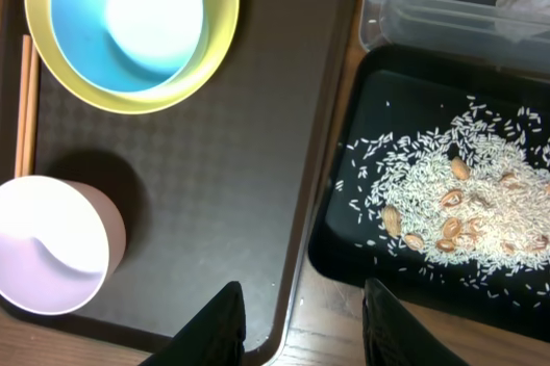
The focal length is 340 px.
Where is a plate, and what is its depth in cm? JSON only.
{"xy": [206, 72], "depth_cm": 29.1}
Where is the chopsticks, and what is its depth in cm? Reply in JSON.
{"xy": [24, 104], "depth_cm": 31.1}
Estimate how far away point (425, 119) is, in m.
0.29
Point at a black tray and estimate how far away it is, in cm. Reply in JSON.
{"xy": [343, 244], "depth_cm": 30.7}
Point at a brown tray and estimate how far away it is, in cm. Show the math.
Location: (227, 208)
Edges: (35, 133), (316, 189)
Apparent size = sqrt((316 - 35)^2 + (189 - 133)^2) = 287 px
Actual size: about 27.1 cm
Distance from the camera = focal length * actual size / apparent size = 340 * 27.1 / 287 = 32.1 cm
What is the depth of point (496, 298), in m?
0.30
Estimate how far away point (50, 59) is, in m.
0.29
